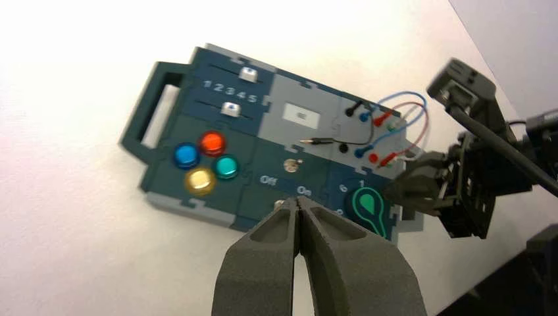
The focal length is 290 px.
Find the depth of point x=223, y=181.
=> 13.4 in.
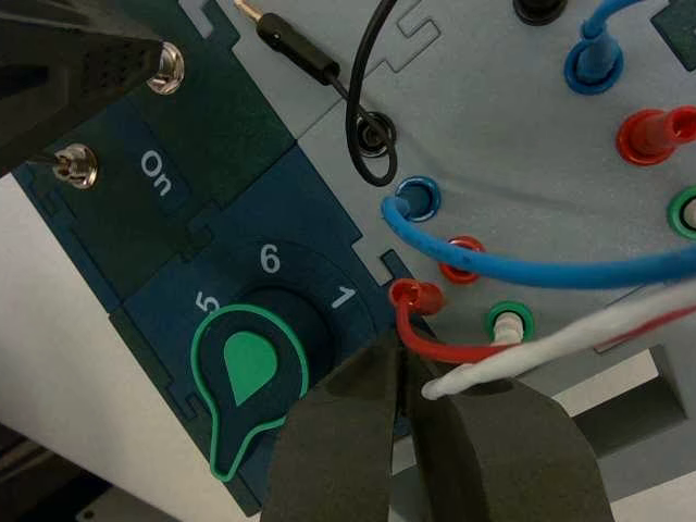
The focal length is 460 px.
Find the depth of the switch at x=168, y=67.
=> 6.4 in.
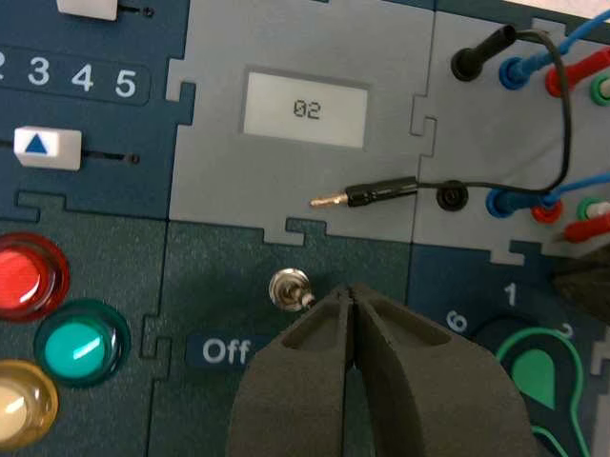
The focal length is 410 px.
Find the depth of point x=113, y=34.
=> 6.4 in.
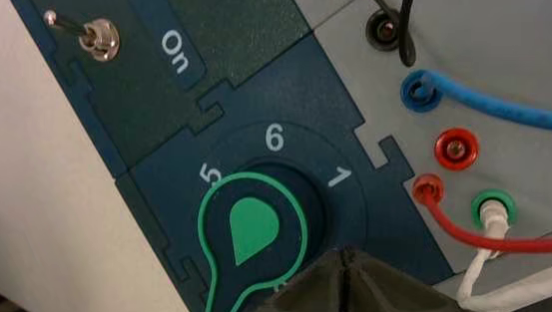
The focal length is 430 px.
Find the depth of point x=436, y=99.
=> 5.6 in.
